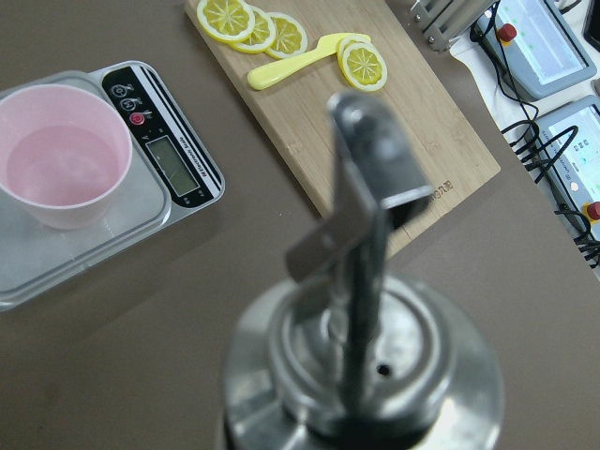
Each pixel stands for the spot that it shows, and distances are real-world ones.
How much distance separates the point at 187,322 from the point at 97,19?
0.294m

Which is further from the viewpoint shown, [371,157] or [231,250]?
[231,250]

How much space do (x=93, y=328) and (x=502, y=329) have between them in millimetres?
410

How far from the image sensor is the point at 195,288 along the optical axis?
1.210 feet

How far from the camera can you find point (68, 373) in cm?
31.8

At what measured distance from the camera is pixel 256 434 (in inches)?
4.67

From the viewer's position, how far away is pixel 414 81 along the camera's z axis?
514 mm

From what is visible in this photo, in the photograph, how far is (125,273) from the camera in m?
0.352

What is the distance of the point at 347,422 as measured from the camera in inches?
4.43

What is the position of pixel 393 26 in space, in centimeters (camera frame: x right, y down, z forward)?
(11.2, -24.0, 52.7)

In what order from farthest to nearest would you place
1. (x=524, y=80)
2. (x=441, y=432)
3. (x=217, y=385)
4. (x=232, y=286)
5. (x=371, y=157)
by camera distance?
1. (x=524, y=80)
2. (x=232, y=286)
3. (x=217, y=385)
4. (x=441, y=432)
5. (x=371, y=157)

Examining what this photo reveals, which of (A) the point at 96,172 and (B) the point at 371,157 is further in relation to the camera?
(A) the point at 96,172

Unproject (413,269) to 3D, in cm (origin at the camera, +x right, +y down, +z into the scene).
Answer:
(11.9, 4.8, 45.7)

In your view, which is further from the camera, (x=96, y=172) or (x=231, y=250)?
(x=231, y=250)

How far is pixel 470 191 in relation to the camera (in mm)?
495

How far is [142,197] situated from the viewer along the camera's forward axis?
0.337 m

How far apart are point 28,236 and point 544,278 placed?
534mm

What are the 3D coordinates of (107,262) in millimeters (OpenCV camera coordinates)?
(-156, 31, 349)

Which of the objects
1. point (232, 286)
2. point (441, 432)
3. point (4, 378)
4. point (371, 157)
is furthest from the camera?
point (232, 286)

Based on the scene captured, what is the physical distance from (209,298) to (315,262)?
0.900 ft

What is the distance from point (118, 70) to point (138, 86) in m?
0.021

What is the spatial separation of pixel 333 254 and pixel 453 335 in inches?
2.23

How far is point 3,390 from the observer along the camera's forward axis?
0.301m
